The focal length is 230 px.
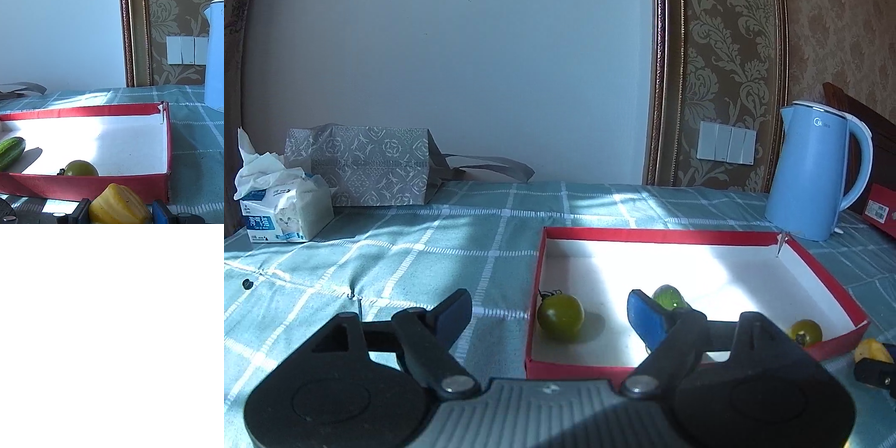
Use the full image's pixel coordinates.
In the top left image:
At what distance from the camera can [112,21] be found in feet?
2.324

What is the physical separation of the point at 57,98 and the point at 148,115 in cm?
32.3

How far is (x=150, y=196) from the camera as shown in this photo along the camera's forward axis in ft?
0.618

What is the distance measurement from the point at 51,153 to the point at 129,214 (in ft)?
0.701

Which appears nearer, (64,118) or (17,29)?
(64,118)

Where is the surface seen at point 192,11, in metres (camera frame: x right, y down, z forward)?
(0.244, -0.325, 0.634)

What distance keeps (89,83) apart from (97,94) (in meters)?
0.188

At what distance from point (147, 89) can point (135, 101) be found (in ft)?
0.389

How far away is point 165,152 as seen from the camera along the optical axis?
269 millimetres

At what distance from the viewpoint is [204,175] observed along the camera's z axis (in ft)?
0.747

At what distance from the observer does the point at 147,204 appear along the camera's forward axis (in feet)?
0.644

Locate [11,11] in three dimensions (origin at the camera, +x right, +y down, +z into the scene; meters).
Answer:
(-0.381, -0.401, 0.756)

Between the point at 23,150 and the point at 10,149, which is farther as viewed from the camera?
the point at 23,150

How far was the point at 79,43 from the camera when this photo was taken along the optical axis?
0.750m

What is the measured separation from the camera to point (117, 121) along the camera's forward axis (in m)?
0.368

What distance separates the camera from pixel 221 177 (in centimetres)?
22.1

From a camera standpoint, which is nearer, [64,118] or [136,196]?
[136,196]
